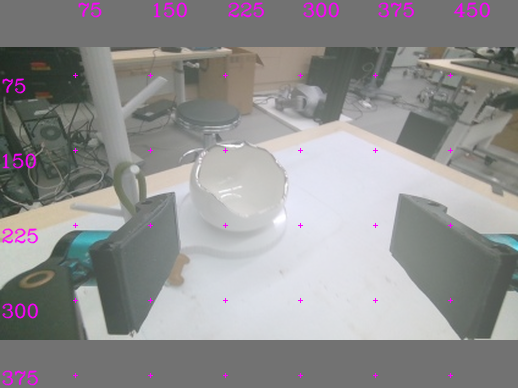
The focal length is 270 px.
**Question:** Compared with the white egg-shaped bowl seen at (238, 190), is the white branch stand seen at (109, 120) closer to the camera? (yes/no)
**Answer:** Yes

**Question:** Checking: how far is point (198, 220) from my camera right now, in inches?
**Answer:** 15.3 inches

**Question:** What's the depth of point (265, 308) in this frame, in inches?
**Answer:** 12.0 inches

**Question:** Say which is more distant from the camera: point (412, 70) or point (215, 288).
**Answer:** Point (412, 70)

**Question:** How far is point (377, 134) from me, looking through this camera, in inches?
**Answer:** 101.5 inches

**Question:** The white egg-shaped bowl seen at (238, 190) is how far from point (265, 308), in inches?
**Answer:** 6.9 inches

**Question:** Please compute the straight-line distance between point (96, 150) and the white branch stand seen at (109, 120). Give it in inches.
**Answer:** 71.3 inches

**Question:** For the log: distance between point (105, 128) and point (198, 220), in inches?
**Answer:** 7.7 inches

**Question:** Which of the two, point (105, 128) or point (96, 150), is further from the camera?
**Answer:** Point (96, 150)

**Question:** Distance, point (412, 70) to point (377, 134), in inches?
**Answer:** 118.8 inches

